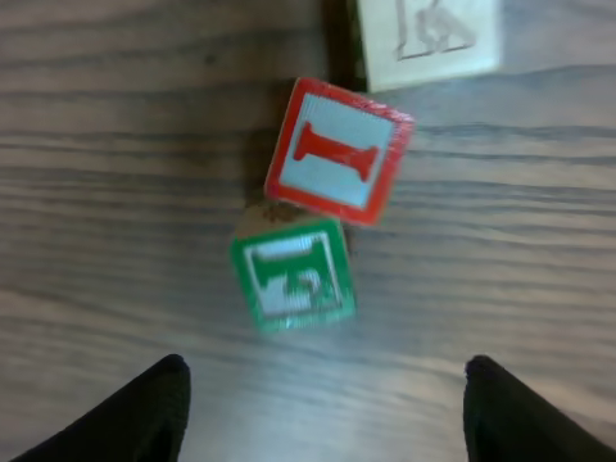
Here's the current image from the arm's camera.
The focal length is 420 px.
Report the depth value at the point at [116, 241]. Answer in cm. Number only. 14.2
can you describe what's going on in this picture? a few small letter blocks are sitting on a wooden surface with a visible grain. one has a red border with a red letter, another has a green printed face, and a paler one is cut off at the top. two dark gripper tips poke in at the bottom corners, and the view is a bit blurry.
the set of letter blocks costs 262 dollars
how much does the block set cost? it costs 262 dollars.
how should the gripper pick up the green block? grip opposite sides gently
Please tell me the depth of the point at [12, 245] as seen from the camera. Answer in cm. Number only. 14.4
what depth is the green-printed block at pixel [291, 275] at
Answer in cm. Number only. 11.1
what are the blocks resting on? on a wooden surface
